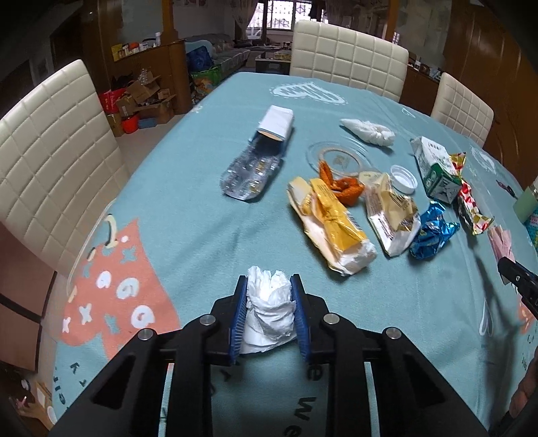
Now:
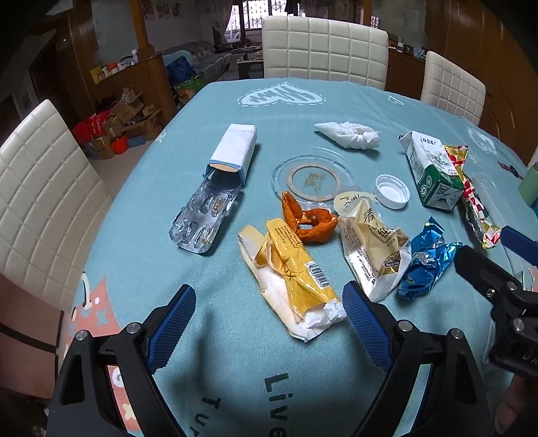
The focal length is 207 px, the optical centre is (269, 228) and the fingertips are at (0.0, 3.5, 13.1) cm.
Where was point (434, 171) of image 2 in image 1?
[439, 168]
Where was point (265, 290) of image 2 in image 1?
[308, 231]
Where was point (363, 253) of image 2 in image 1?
[383, 217]
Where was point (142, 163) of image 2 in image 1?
[178, 127]
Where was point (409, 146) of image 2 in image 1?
[418, 149]
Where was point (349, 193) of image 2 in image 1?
[371, 172]
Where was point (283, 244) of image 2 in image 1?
[324, 196]
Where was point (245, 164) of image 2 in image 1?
[285, 138]
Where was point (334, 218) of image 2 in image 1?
[361, 185]
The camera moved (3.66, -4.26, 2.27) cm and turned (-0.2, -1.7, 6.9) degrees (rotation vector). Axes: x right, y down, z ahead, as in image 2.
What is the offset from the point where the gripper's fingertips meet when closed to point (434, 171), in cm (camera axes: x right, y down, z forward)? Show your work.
In image 1: (439, 168)
Lens distortion: too large to triangulate
Depth: about 15.5 cm
Right of the camera: about 16.9 cm
Down from the camera: about -5.9 cm
From the fingertips = (right, down, depth) - fingertips = (16.9, -5.9, 15.5) - (0.0, 3.5, 13.1) = (16.9, -9.4, 2.4) cm
Is that point where the fingertips would close? no
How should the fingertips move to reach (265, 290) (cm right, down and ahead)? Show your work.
In image 1: (308, 231)
Lens distortion: small
Corrected for the turn = (308, 231) rotated by (0.2, 1.7, -6.9) degrees = (314, 225)
Disparity in y = 225 - 290 = -65 px
Pixels from centre = 225 - 228 = -3 px
Depth = (focal length * move down - pixels from centre * move ahead) / disparity = (207 * (-4.26) - (-3) * 2.27) / (-65) = (-881.82 - (-6.81)) / (-65) = -875.01 / (-65) = 13.5 cm
Right of the camera = (x - centre x) * depth / focal length = (265 - 269) * 13.5 / 207 = -0.3 cm
Down from the camera = (y - centre y) * depth / focal length = (290 - 228) * 13.5 / 207 = 4.0 cm
From the fingertips = (right, down, depth) - fingertips = (-0.3, 4.0, 13.5) - (0.0, 3.5, 13.1) = (-0.3, 0.5, 0.4) cm
Is that point where the fingertips would close? yes
